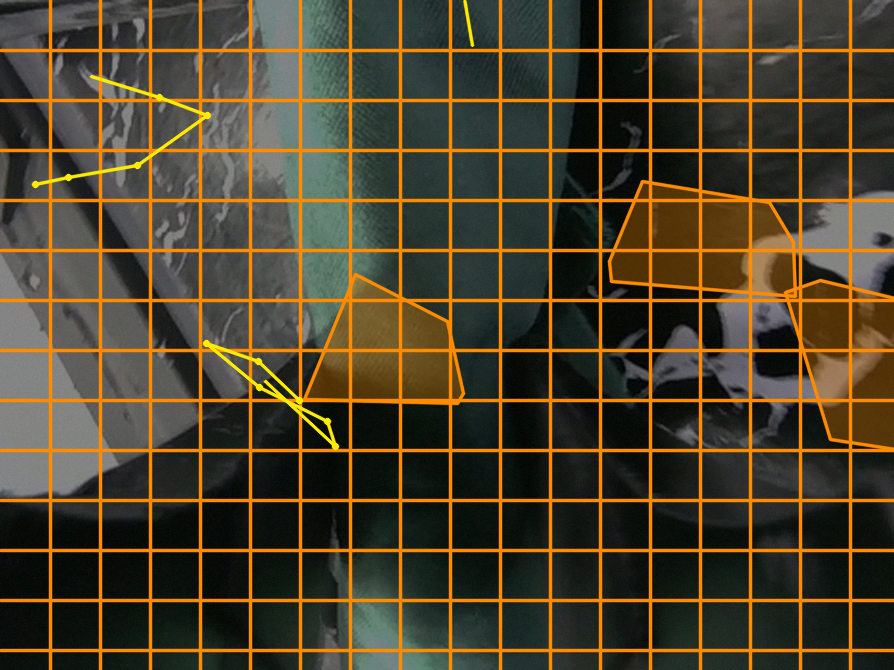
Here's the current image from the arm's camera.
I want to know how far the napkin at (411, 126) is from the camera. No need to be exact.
10 cm
